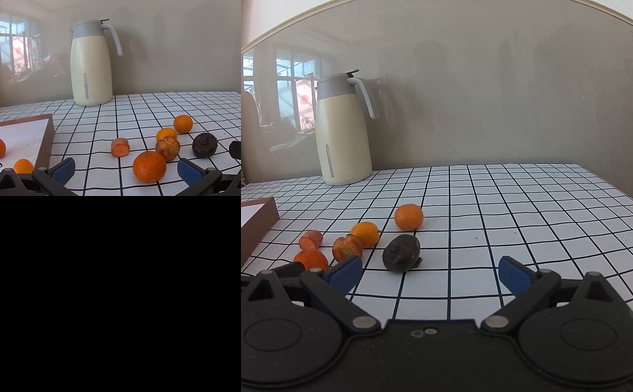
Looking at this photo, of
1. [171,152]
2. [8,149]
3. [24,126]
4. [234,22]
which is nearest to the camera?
[171,152]

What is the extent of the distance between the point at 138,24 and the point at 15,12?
21.54 inches

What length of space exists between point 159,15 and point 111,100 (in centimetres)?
38.6

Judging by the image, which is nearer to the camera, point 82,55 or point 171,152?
point 171,152

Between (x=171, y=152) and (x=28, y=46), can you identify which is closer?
(x=171, y=152)

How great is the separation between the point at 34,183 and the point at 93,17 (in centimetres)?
59.5

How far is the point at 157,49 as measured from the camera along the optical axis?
1.902 ft

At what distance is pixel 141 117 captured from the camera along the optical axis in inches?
14.85

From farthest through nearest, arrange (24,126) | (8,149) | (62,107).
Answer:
(62,107) > (24,126) > (8,149)

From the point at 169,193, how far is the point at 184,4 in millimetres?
668

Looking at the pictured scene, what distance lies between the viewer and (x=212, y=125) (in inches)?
12.28

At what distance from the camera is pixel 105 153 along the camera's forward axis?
0.796 feet

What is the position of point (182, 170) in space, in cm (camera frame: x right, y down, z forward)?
(5.3, 6.0, 11.4)

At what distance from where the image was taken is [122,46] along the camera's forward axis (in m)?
0.574

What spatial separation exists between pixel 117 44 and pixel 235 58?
0.566 metres

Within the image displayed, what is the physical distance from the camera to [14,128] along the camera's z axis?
0.936 ft

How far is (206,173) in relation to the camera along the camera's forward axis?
83 mm

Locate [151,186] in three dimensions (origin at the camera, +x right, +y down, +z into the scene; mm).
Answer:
(38, 108, 168)

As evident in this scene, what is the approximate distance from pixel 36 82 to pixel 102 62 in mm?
326

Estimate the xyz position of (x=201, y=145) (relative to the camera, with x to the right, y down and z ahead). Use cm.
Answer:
(12.4, 6.9, 20.8)

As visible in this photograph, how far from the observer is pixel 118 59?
585 millimetres

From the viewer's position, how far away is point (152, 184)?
170mm
